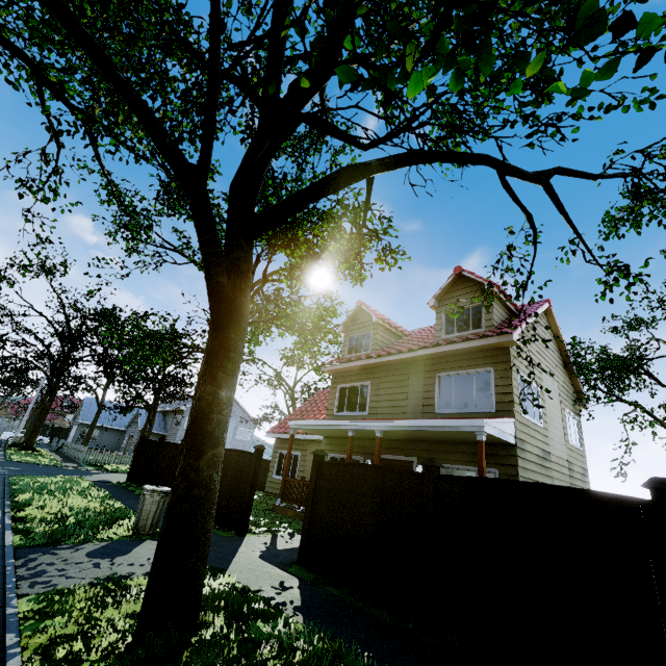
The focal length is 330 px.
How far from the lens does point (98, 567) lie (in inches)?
209

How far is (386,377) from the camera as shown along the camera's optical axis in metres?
13.5

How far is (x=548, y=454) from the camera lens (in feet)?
36.1

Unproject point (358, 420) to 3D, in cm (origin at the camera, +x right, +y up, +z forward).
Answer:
(84, -290, 1098)

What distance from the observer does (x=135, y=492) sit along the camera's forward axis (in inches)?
551

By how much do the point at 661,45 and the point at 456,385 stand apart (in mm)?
8746

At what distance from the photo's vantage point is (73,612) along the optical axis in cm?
394

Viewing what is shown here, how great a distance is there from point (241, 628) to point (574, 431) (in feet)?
49.5

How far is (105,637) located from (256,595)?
1.93m

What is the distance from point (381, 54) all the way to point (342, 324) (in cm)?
1409

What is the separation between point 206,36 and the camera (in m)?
7.71

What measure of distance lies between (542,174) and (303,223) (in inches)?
306

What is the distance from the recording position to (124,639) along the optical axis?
138 inches

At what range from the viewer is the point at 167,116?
776cm

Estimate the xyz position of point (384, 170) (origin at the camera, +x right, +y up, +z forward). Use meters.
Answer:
(0.97, 3.05, 6.25)

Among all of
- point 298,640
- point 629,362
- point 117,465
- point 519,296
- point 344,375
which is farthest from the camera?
point 117,465

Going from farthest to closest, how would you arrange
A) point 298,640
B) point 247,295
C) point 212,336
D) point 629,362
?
point 629,362, point 247,295, point 212,336, point 298,640

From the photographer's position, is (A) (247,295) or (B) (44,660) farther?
(A) (247,295)

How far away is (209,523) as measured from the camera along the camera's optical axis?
411cm

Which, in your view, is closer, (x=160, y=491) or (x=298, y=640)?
(x=298, y=640)

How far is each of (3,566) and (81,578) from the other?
1.29 meters

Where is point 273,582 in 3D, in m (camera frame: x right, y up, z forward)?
(-1.01, -4.22, 5.64)
